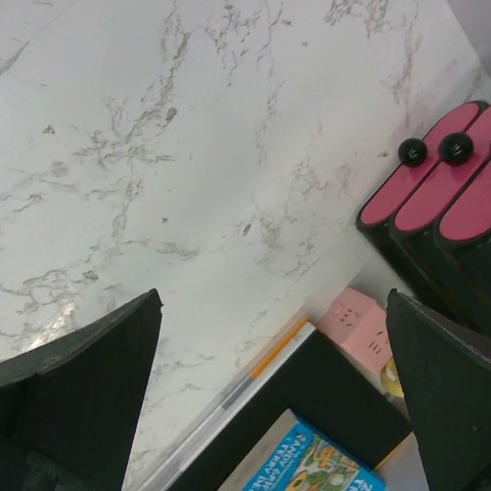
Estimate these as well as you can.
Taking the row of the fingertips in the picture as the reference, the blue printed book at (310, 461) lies below it.
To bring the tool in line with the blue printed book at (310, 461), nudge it right.
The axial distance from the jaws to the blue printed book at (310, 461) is 0.8 inches.
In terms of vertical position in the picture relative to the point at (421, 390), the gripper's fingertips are further up.
